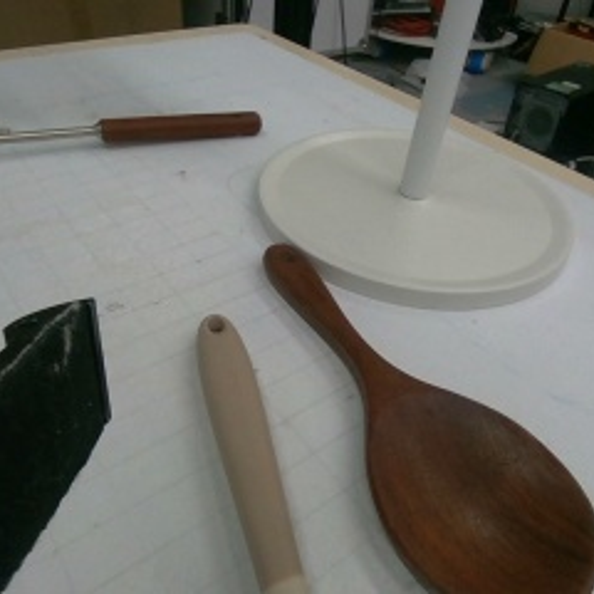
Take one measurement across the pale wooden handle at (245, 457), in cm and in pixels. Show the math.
Physical span ≈ 1.8 cm
Edge pixels: (225, 463), (272, 450)
Span in pixels = √((272 − 225)² + (463 − 450)²) = 49 px
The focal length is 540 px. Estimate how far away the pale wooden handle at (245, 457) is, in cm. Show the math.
Depth = focal length × physical span ÷ span in pixels = 540 × 1.8 ÷ 49 = 19.8 cm
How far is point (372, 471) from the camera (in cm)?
19.7
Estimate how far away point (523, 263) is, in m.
0.309
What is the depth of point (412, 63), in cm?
261.8
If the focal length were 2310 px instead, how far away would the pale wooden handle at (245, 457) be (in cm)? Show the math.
Depth = focal length × physical span ÷ span in pixels = 2310 × 1.8 ÷ 49 = 84.9 cm
